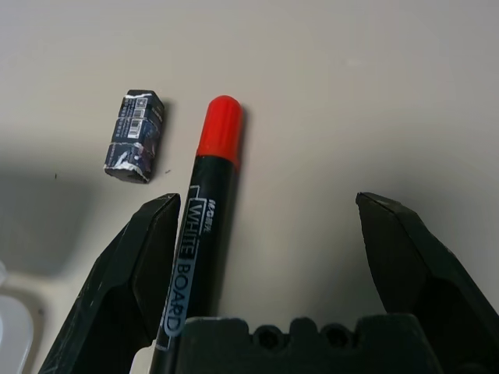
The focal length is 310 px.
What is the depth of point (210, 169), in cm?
12.1
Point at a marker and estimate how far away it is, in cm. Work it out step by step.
Location: (191, 290)
Endpoints: (179, 232), (220, 241)
Size in pixels = sqrt((220 - 179)^2 + (241 - 232)^2) = 42 px
Actual size: about 1.5 cm
Distance = focal length * actual size / size in pixels = 310 * 1.5 / 42 = 11.1 cm
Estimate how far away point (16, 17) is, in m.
0.195
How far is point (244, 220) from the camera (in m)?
0.128
